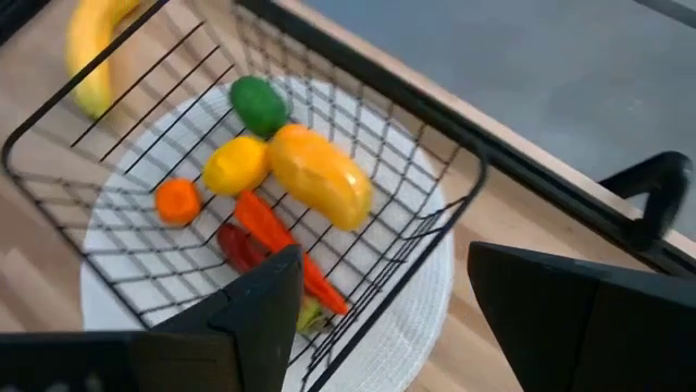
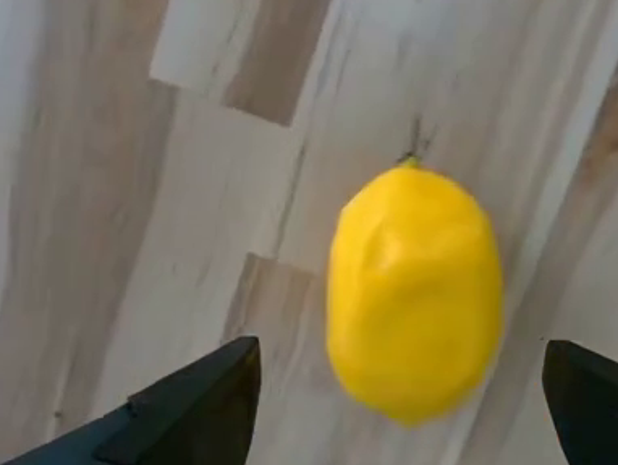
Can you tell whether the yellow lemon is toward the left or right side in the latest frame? right
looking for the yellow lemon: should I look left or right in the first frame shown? left
